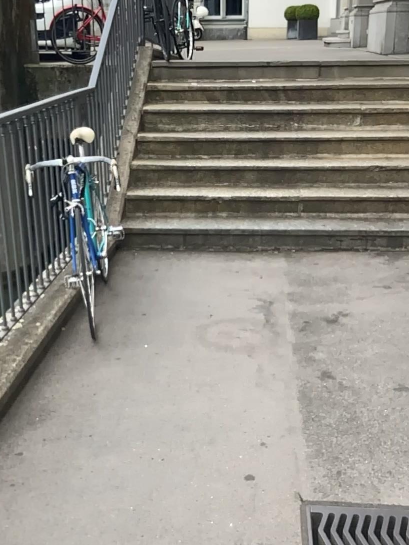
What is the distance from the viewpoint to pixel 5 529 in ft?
8.21

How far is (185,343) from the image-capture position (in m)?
4.05

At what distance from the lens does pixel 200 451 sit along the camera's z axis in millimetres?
2991

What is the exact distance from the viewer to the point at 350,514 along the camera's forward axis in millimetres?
2624

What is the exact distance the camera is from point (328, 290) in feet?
15.9

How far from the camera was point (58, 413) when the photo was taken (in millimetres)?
3293

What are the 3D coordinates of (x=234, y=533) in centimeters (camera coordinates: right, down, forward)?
(10, 83, 249)

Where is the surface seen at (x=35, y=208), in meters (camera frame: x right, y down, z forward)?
(-0.89, -0.34, 4.26)

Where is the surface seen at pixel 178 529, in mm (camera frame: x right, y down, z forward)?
(-84, 827, 2514)

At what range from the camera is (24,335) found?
12.2ft

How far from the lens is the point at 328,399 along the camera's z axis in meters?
3.45

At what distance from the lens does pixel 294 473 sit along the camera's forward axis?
285 cm
